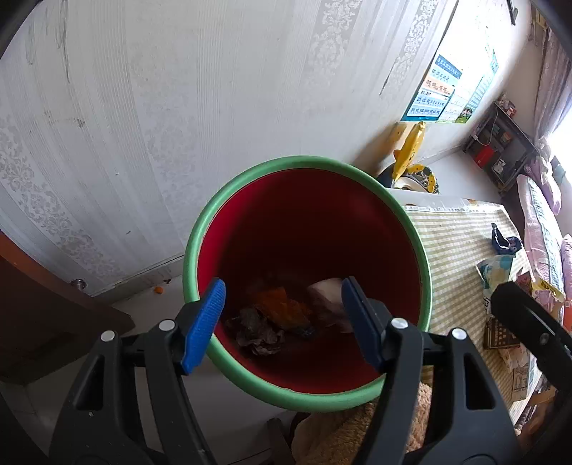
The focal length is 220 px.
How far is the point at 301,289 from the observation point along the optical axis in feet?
1.048

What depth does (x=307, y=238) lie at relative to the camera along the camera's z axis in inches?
12.07

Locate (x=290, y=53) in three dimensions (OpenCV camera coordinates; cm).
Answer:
(0.9, -25.3, 25.3)

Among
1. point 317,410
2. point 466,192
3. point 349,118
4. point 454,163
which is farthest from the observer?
point 454,163

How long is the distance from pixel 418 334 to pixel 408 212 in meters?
0.249

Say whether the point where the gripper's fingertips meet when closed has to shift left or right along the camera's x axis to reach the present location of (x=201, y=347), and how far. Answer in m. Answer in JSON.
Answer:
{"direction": "left", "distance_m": 0.033}

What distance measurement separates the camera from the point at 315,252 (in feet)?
1.035

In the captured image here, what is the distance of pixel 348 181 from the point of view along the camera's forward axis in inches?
9.60

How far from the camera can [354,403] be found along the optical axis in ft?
0.358

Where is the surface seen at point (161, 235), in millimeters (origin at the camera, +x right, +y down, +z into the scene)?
(-272, 24, 431)

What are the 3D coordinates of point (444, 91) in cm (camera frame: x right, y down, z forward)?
(62.2, -51.9, 56.5)

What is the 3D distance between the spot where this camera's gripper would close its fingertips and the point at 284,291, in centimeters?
19.0

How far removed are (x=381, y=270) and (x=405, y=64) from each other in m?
0.499

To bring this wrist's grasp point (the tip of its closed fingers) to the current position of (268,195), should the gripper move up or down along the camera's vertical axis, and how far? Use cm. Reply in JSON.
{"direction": "up", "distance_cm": 6.9}

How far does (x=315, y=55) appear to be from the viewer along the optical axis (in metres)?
0.274

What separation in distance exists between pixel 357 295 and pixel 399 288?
0.547ft

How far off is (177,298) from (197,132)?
48.2 cm

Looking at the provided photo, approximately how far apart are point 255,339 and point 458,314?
29.6 centimetres

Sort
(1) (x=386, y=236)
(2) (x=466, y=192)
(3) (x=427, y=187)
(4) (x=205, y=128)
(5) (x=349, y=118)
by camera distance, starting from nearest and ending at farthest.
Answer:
(1) (x=386, y=236) → (4) (x=205, y=128) → (5) (x=349, y=118) → (3) (x=427, y=187) → (2) (x=466, y=192)

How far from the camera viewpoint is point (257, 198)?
0.242 meters

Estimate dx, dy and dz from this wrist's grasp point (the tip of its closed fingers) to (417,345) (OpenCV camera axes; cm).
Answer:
(4.5, 0.6, -7.5)

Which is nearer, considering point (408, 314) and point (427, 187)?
point (408, 314)

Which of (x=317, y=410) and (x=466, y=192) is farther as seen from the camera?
(x=466, y=192)

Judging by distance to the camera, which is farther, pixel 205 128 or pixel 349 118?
pixel 349 118

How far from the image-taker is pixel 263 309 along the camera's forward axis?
0.313 metres

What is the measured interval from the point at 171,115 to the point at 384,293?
36.1 centimetres

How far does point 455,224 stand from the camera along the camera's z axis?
28.8 centimetres
